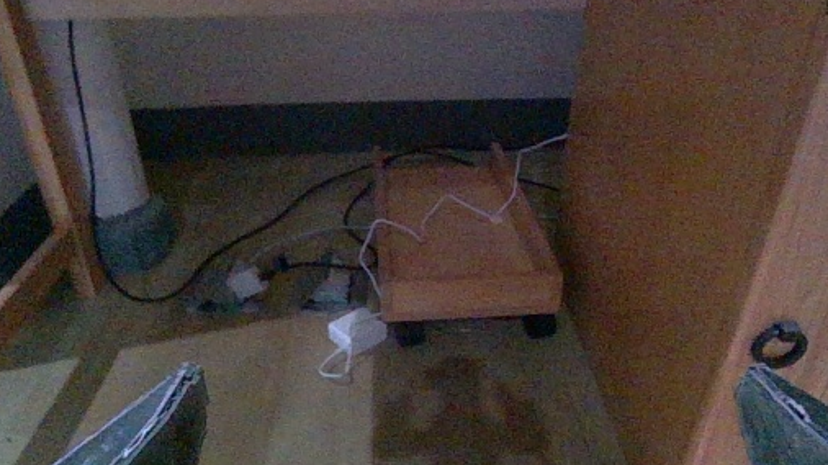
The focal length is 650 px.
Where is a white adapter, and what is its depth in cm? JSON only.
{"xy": [355, 333], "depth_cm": 93.9}
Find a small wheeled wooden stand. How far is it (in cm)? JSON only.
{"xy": [508, 252], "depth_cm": 105.6}
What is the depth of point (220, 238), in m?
1.222
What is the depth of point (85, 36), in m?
0.953
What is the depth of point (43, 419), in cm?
82.2
